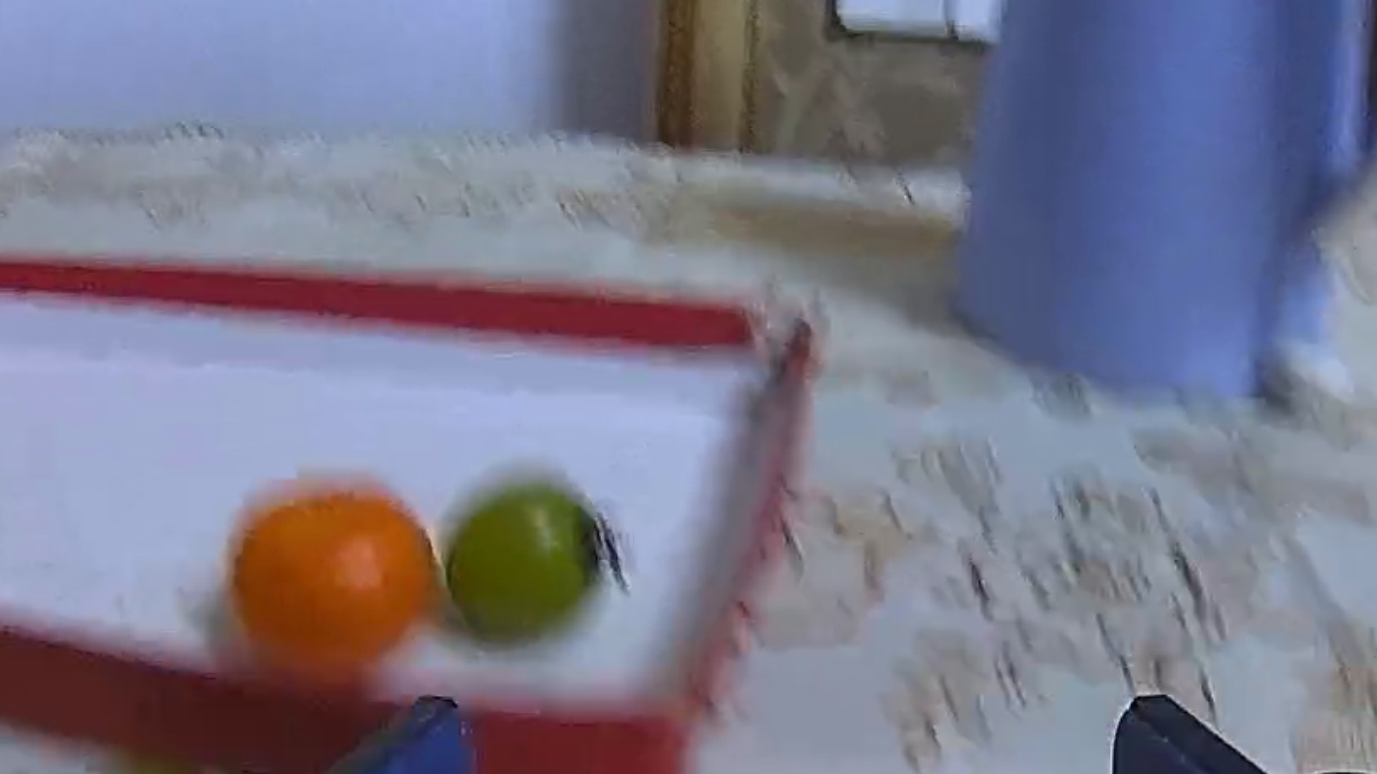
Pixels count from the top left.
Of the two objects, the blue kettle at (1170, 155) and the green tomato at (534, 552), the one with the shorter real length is the green tomato.
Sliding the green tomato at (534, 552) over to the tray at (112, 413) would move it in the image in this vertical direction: up.
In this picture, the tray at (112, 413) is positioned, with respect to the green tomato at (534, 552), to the left.
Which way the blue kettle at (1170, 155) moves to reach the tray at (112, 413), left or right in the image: left.
